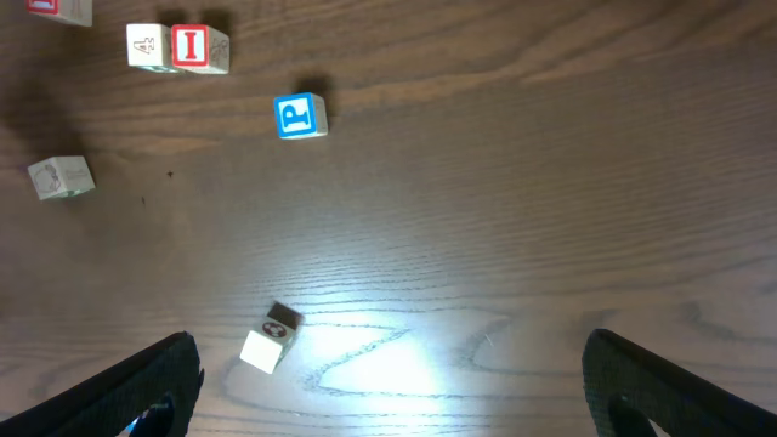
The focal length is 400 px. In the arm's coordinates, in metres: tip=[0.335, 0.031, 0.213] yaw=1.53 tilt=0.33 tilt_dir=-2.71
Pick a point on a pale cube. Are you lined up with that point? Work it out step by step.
Pale cube: pixel (200, 43)
Where the gripper would land: (430, 222)
Gap right in the image ~ -0.170 m
Gap up in the image ~ 0.136 m
Image right, in the arm's axes = (cos(yaw), sin(yaw)) = (cos(1.53), sin(1.53)) = (0.041, 0.999)
Image up, in the arm's axes = (-sin(yaw), cos(yaw)) = (-0.999, 0.041)
Move = gap right * image right + gap up * image up = -0.170 * (0.041, 0.999) + 0.136 * (-0.999, 0.041) = (-0.143, -0.164) m
Goal = tip + move = (0.335, 0.031) + (-0.143, -0.164) = (0.192, -0.133) m
Distance to move = sqrt((-0.143)**2 + (-0.164)**2) = 0.218 m
Lined up (within 0.02 m)? 0.218 >= 0.02, so no
